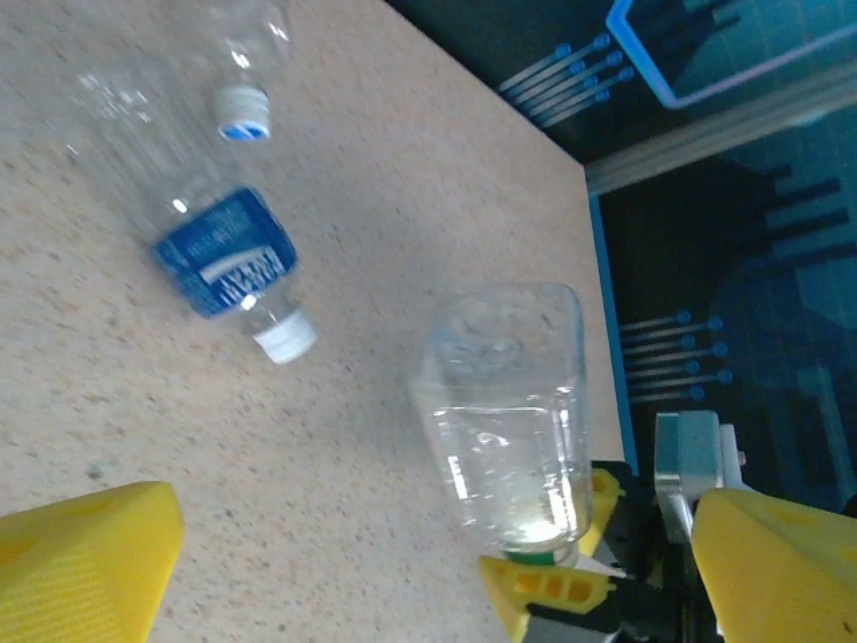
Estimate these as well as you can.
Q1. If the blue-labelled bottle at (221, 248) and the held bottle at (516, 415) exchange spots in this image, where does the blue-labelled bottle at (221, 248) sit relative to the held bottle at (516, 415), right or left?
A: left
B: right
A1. B

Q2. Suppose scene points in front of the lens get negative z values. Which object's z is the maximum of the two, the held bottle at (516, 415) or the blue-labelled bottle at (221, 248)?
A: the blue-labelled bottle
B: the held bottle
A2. B

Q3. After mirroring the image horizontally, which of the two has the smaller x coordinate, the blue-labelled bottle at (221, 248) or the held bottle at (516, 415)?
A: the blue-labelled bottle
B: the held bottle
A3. B

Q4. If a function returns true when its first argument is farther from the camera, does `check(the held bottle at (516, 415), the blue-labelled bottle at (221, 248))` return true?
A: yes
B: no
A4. B

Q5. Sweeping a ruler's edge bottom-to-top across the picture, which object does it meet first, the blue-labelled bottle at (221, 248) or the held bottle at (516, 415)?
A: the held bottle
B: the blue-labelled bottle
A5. A

